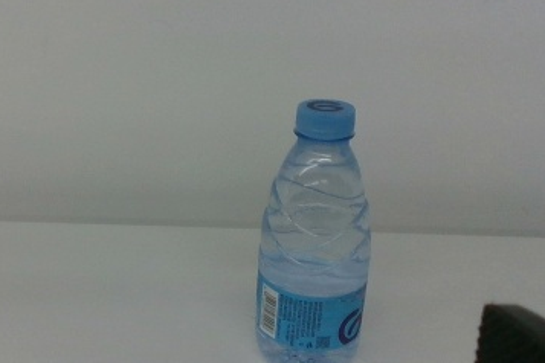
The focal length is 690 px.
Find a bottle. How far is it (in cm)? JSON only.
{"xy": [315, 249], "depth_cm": 37.0}
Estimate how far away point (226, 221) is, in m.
0.674
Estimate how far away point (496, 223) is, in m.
0.663
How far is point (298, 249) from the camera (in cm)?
37.2
